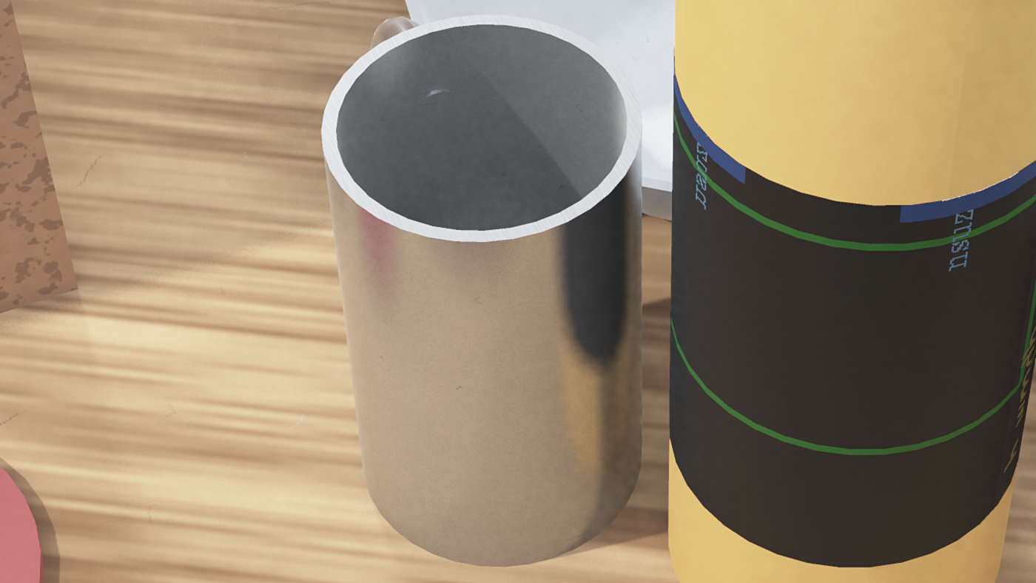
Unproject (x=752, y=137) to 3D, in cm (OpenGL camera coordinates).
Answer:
(4.2, 2.7, -48.1)

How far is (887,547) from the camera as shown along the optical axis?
1.831 ft

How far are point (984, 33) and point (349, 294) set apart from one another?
17.0 cm

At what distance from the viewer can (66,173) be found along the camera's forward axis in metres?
0.70

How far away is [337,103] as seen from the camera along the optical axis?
1.837 ft

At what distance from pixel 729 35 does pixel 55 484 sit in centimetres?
23.8

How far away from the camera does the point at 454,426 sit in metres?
0.58

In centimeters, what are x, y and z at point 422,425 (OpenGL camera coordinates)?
(-2.1, -2.9, -58.2)

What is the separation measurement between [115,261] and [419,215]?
106 millimetres

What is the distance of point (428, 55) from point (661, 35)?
15.8 centimetres

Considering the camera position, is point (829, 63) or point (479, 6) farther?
point (479, 6)

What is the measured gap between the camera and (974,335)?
0.51 metres

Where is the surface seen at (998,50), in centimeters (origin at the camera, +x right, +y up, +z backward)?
(8.1, 4.1, -45.6)

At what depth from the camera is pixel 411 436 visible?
58.8 cm

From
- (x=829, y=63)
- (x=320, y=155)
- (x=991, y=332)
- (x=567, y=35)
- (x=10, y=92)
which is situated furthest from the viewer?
(x=320, y=155)

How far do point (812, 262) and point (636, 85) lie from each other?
0.731 feet

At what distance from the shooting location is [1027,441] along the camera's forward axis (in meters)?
0.63

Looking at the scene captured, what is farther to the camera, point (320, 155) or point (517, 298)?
point (320, 155)

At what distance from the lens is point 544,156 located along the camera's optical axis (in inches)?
23.66

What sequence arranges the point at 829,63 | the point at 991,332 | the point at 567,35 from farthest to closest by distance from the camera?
the point at 567,35
the point at 991,332
the point at 829,63

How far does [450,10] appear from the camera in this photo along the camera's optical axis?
2.281 feet

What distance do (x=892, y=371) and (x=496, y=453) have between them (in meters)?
0.10
